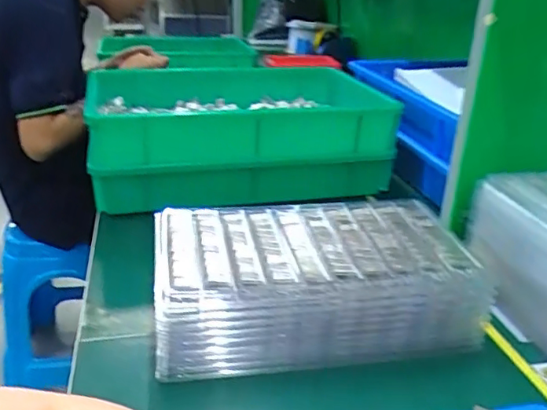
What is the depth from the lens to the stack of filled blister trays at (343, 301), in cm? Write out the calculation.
Edges: (154, 297), (491, 284)
True span parallel to the image plane ≈ 33.4 cm
Span in pixels = sqrt((491 - 154)^2 + (297 - 284)^2) = 337 px
Focal length ≈ 550 px
Distance from the camera = focal length * true span / span in pixels = 550 * 33.4 / 337 = 54.5 cm
